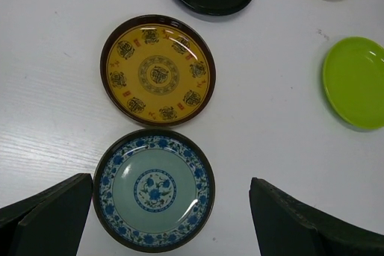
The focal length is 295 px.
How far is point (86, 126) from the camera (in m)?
0.362
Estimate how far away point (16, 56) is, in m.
0.352
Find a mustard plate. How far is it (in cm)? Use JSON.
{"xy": [158, 71], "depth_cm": 38.9}
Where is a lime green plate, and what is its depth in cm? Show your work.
Pixel: (361, 81)
Edge pixels: (340, 40), (383, 126)
Span in pixels = √((383 - 340)² + (126 - 40)²) = 96 px
Real span ≈ 15.3 cm
Distance = focal length · real span / span in pixels = 295 · 15.3 / 96 = 47.0 cm
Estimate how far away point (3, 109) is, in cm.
34.1
